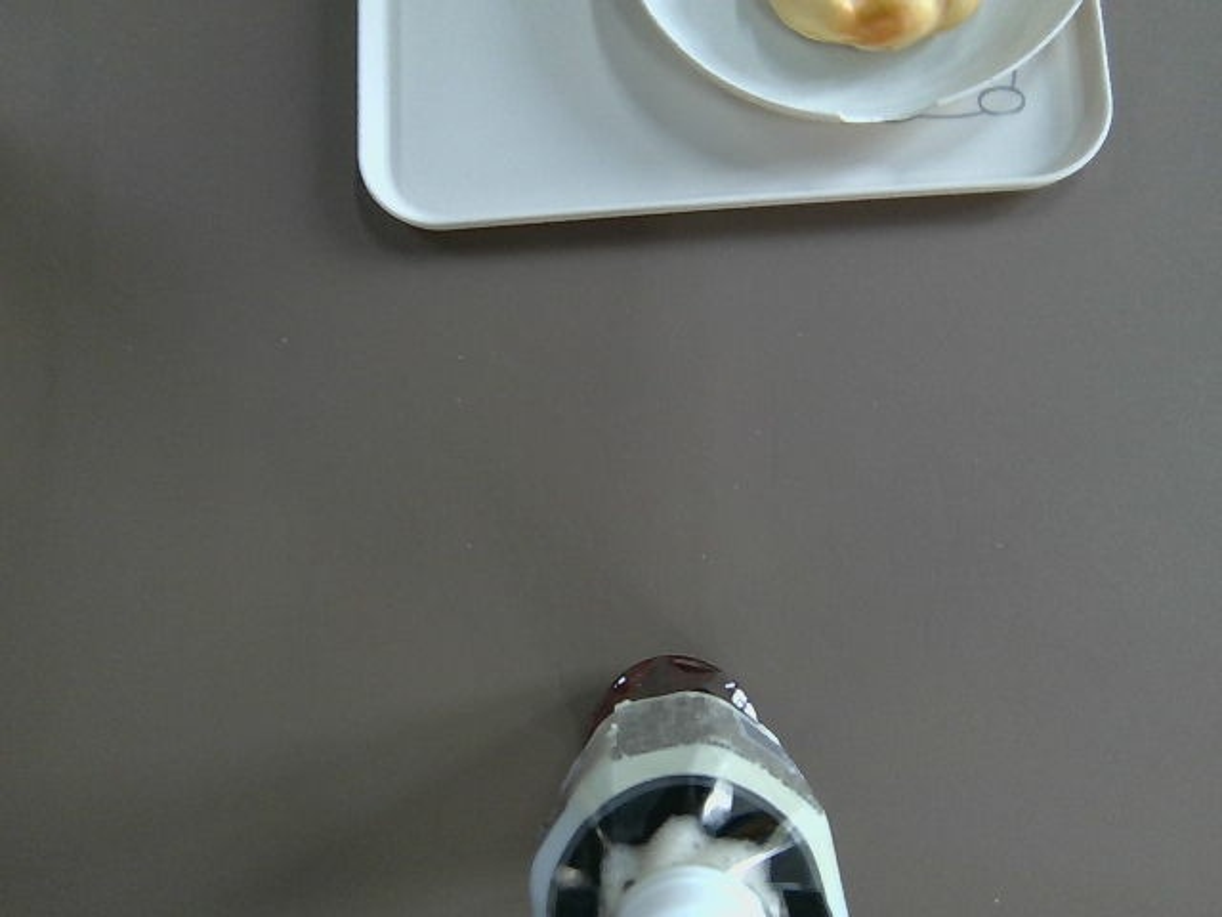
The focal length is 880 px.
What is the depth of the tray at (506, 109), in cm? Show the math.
Physical span ≈ 30.6 cm
Edge pixels: (359, 114), (1110, 114)
Span in the image = 1110 - 359 = 751 px
Distance = focal length · physical span / span in the image = 880 · 30.6 / 751 = 35.9 cm
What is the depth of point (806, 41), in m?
0.36
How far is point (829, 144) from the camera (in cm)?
36.1
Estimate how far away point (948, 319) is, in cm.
35.1
